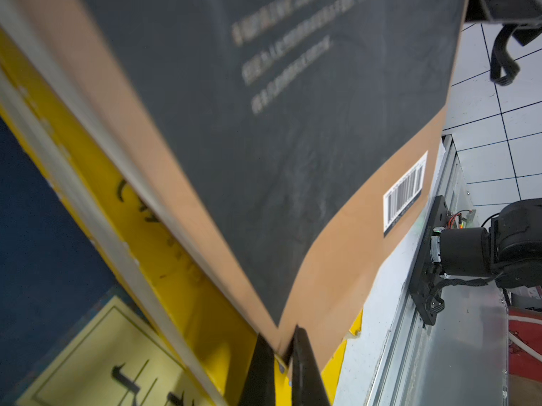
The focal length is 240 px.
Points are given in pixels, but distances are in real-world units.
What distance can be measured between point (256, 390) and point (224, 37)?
0.079m

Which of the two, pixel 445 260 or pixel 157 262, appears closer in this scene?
pixel 157 262

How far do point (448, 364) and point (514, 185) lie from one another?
15.66 inches

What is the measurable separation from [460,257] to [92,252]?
393mm

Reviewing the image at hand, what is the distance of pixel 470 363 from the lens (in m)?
0.411

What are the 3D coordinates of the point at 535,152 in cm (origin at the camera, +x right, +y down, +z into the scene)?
(51.6, -9.4, 44.8)

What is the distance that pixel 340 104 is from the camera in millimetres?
72

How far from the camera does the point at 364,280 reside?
134 mm

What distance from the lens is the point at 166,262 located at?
78 mm

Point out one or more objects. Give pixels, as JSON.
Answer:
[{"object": "tan-and-black book", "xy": [295, 174]}]

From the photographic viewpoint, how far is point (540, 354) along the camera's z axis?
618 millimetres

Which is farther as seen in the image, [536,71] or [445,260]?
[536,71]

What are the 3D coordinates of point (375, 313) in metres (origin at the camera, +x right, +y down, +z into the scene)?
(0.107, 0.106, 0.242)

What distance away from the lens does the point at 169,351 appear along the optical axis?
0.086 metres

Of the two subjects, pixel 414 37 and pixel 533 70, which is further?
pixel 533 70

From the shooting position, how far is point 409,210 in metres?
0.155

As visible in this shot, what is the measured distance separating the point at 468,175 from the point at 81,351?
2.319 ft

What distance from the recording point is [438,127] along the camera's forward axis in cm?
14.0
